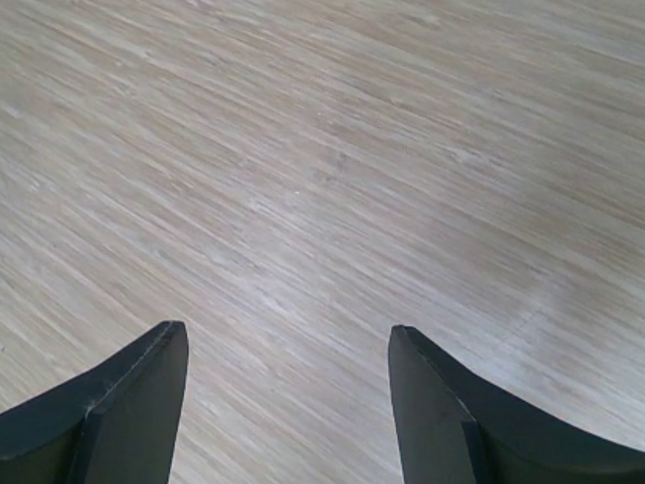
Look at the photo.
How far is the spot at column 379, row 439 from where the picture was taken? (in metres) 0.281 metres.
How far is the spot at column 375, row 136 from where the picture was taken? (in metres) 0.273 metres.
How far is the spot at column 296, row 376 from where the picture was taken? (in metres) 0.299 metres.
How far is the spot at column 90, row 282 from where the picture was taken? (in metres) 0.360 metres.
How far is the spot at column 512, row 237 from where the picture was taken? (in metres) 0.249 metres.
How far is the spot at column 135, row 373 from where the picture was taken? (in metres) 0.103 metres.
